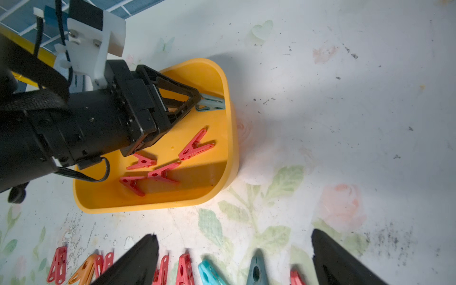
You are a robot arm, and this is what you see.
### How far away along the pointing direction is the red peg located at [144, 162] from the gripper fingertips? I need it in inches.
about 6.6 in

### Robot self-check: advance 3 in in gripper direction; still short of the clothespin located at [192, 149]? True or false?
true

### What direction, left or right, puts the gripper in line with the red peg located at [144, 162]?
left

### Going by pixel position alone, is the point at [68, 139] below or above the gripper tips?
above

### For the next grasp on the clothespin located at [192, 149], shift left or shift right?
left

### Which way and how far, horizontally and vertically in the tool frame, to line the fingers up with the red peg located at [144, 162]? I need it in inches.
5.8 in to the left, 2.2 in down

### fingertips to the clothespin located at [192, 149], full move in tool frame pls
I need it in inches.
2.3 in to the left, 0.9 in down, 5.9 in forward

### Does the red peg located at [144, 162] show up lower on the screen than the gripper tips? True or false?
false

